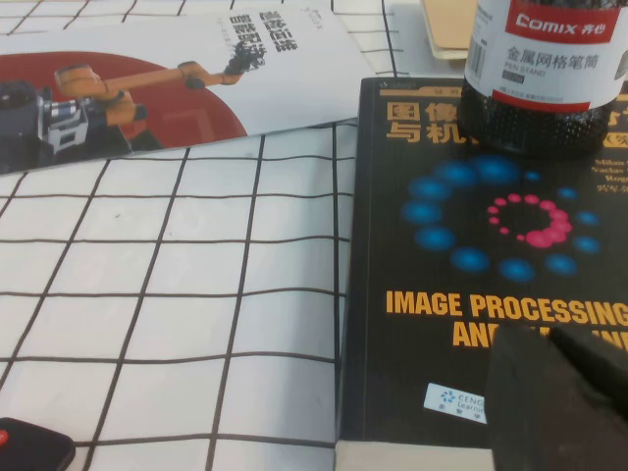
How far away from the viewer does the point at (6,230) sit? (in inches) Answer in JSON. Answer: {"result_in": 13.0}
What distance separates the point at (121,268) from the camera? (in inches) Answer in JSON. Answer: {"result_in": 12.1}
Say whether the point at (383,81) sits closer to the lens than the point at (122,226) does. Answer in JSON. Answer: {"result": false}
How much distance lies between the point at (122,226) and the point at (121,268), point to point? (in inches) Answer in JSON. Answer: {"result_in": 1.3}
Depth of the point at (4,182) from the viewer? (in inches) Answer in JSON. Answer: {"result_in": 14.3}
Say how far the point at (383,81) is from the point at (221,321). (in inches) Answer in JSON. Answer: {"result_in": 7.7}
